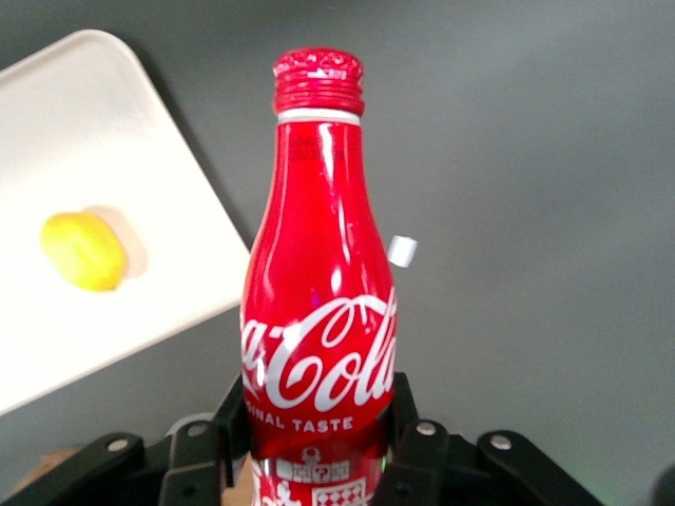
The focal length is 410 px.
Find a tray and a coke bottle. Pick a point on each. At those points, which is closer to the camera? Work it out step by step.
Tray: pixel (96, 158), depth ~ 36.9 cm
Coke bottle: pixel (319, 306), depth ~ 10.7 cm
Comparison: 10.7 < 36.9
Answer: coke bottle
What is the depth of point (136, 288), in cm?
40.5
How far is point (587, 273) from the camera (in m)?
0.435
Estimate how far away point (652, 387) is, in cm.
48.6
